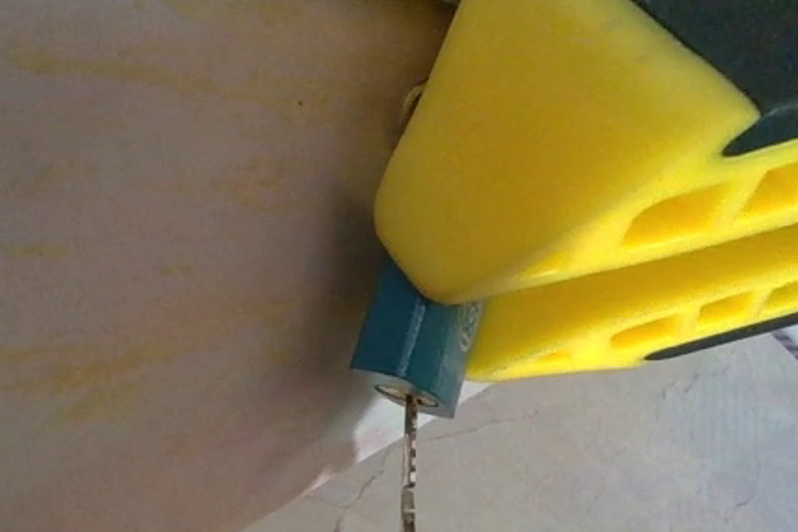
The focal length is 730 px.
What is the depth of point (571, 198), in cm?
7.2
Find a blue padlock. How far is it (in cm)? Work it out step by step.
Position in the image: (412, 348)
Opposite edges: (363, 322), (466, 355)
Size in pixels = √((466 − 363)² + (355 − 322)²) = 108 px
Physical size ≈ 1.4 cm
Distance = focal length × physical size ÷ size in pixels = 730 × 1.4 ÷ 108 = 9.5 cm
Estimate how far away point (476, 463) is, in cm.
28.2
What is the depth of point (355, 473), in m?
0.246
